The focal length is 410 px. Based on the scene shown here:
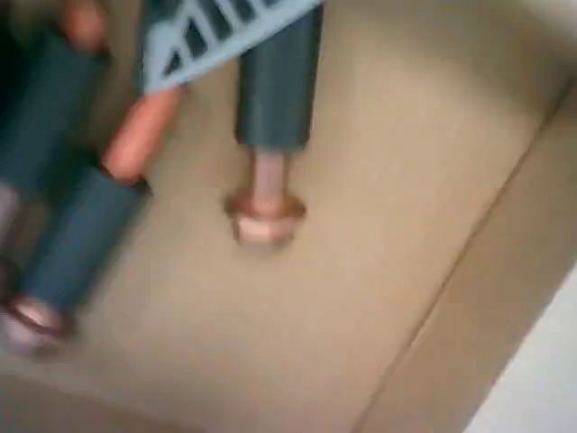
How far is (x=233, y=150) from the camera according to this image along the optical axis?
16.6 centimetres

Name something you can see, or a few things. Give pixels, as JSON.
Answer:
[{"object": "sleeved bolt", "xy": [271, 135]}]
